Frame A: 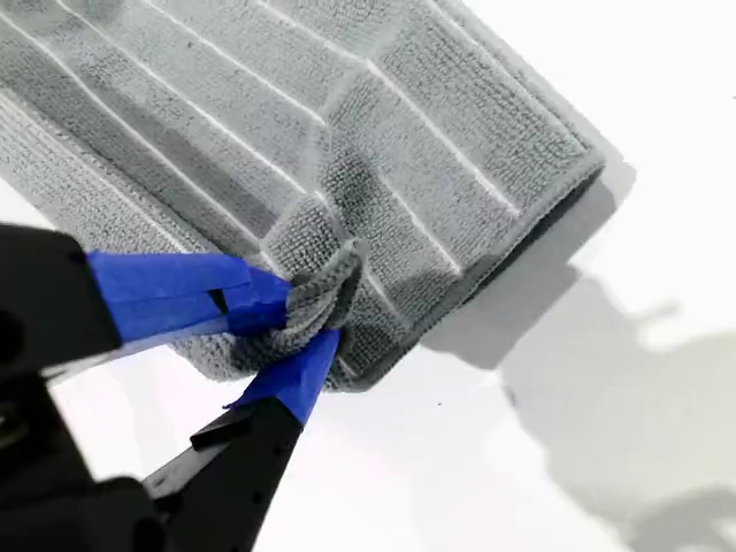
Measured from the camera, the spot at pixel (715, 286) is 15.1 centimetres away.
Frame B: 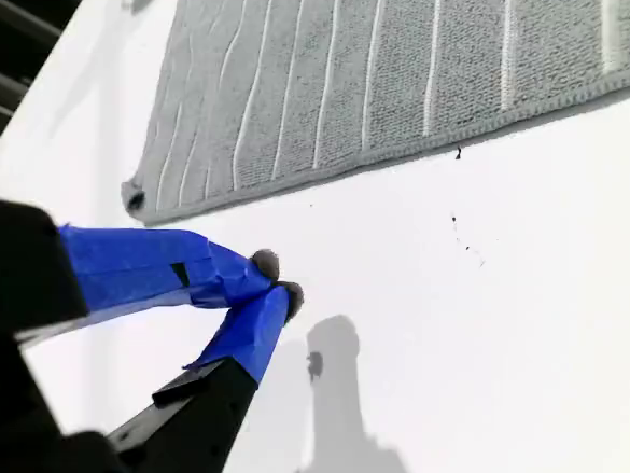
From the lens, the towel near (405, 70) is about 15.0 centimetres away.
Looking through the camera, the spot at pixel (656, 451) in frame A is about 16.8 centimetres away.
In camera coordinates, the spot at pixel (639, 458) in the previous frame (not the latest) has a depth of 17.1 centimetres.
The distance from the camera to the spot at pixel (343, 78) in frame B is 16.9 centimetres.
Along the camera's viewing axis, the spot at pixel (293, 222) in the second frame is 16.8 centimetres out.
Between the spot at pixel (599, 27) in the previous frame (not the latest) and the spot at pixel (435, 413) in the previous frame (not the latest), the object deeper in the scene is the spot at pixel (435, 413) in the previous frame (not the latest).
